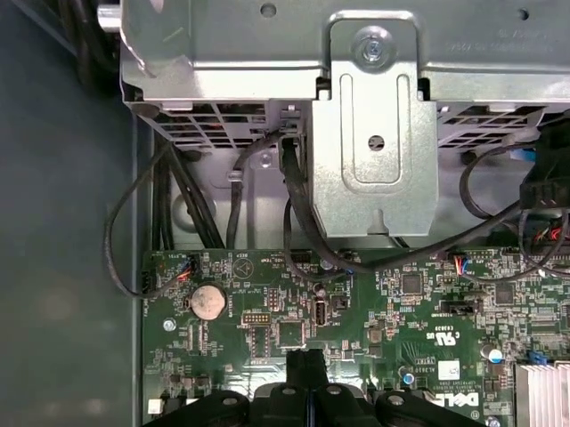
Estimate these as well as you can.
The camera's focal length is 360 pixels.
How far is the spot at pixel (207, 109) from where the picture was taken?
14.9 centimeters.
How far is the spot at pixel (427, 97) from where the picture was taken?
13.7 centimeters.
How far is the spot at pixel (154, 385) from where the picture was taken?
20.8 centimeters.
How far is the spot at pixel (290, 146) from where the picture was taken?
15.5 centimeters.
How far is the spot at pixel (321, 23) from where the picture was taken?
13.3 centimeters.
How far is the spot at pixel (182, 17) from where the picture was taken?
12.2 centimeters.
